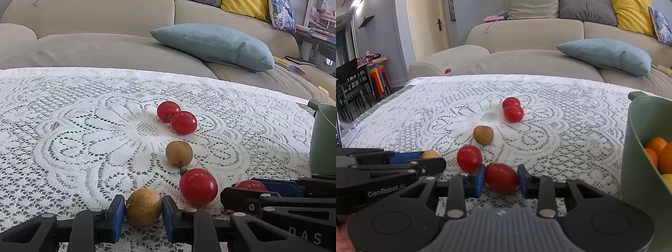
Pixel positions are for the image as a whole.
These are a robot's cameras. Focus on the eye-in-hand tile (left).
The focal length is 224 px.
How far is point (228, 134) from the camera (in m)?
0.29
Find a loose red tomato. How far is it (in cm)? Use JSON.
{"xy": [198, 186], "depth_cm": 16.8}
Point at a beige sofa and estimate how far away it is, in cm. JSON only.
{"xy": [91, 26], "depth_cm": 102.8}
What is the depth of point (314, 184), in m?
0.14
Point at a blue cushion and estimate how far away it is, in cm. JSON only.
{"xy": [213, 44], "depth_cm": 68.0}
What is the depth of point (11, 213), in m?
0.15
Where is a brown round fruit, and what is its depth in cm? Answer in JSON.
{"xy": [143, 211], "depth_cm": 13.9}
